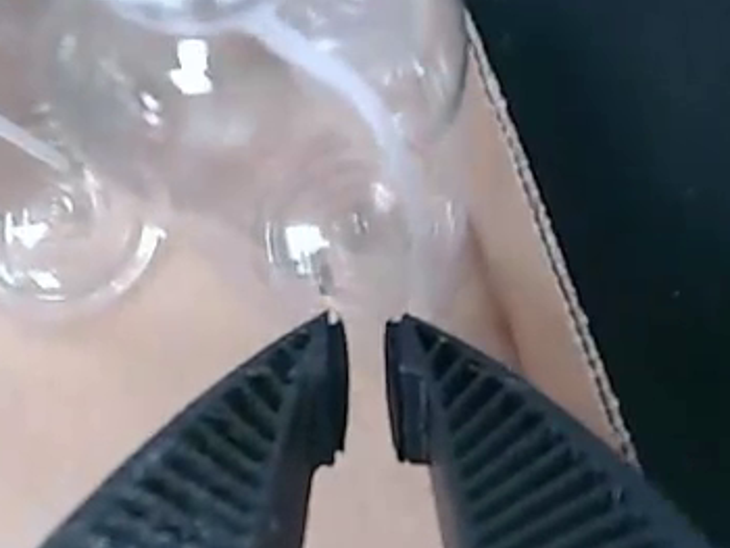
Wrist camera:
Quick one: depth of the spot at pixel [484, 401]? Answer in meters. It's about 0.115 metres away.
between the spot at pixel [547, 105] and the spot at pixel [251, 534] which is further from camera The spot at pixel [547, 105] sits farther back.
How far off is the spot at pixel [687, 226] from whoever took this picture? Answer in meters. Roughly 0.166 metres.
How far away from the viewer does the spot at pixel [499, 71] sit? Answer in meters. It's roughly 0.177 metres from the lens.
